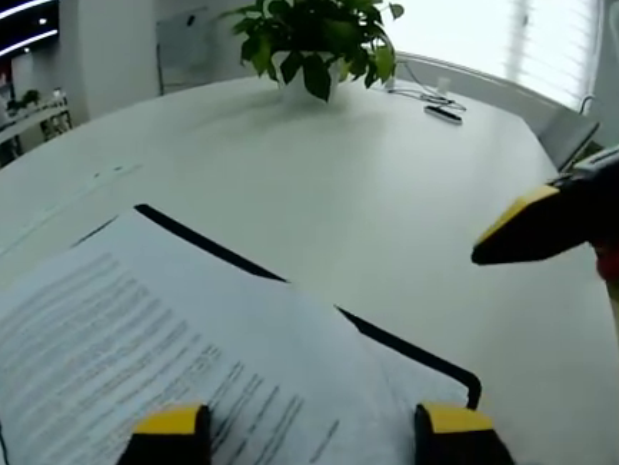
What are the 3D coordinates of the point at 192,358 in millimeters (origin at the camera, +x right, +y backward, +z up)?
(-58, -131, -60)

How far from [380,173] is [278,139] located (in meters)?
0.17

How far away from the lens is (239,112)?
1.928 feet

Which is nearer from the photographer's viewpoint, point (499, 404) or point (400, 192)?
point (499, 404)

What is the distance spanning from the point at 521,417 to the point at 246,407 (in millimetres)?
149

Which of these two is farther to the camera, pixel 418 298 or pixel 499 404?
pixel 418 298

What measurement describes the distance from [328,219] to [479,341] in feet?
0.51

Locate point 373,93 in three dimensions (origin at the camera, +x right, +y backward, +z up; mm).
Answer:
(205, -898, 457)

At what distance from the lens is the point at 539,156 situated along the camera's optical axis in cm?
57.6

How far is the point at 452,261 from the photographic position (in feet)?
0.72

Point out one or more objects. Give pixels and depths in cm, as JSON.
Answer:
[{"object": "slightly lifted sheet", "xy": [167, 342], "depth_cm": 13.7}]

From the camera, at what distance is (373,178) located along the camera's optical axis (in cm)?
33.3

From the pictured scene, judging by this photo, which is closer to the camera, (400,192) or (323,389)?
(323,389)

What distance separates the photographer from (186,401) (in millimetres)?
112

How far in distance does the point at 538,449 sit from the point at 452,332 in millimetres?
95

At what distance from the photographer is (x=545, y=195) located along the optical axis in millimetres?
94

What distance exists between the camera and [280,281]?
0.632 ft

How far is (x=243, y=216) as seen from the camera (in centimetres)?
25.6
